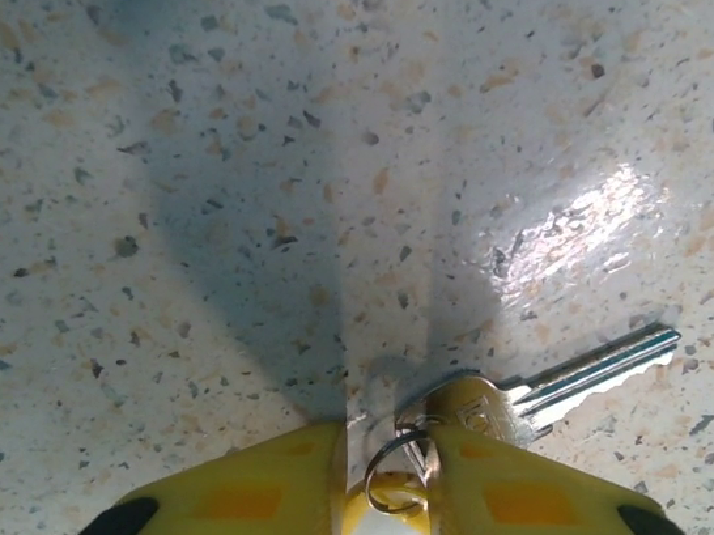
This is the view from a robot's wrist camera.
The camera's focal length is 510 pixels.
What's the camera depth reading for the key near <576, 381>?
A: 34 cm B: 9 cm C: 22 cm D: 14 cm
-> B
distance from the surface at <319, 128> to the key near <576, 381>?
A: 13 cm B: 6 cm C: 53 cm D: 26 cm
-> B
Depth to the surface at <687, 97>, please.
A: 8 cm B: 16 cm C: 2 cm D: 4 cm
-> A
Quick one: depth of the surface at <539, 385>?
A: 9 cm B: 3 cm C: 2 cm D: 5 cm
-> A
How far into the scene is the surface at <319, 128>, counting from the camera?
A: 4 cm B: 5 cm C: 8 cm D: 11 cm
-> C
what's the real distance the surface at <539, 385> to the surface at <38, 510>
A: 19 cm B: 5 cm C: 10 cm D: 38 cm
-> C
